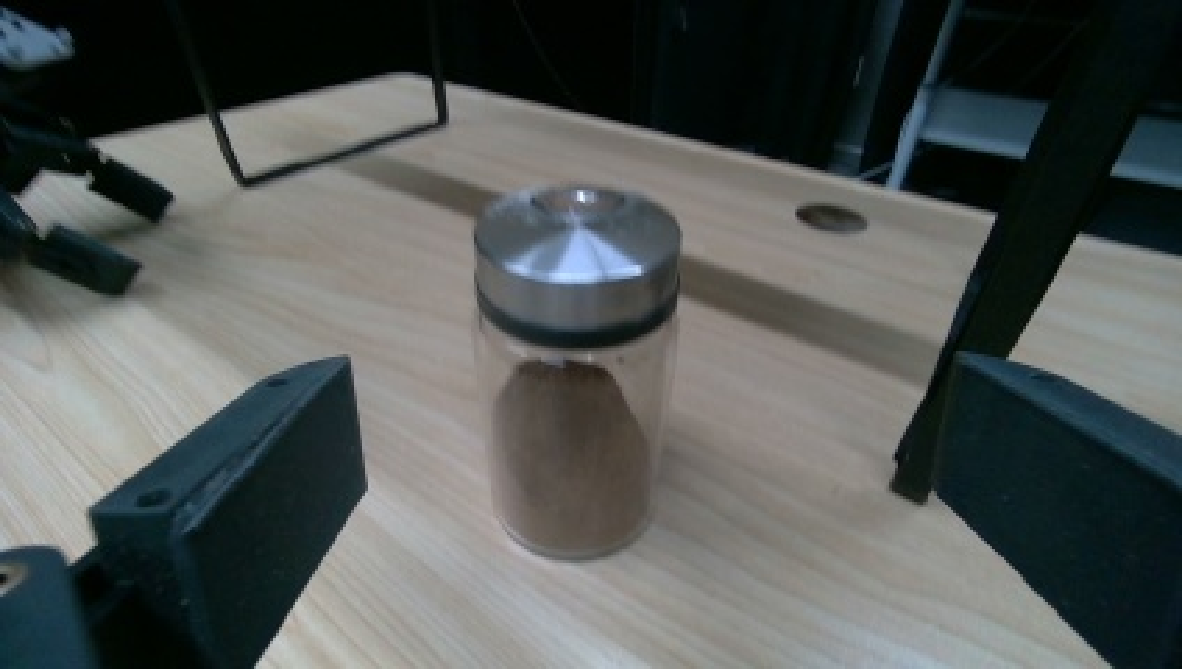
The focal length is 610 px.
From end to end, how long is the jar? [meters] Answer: Approximately 0.124 metres.
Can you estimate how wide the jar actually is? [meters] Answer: Approximately 0.058 metres.
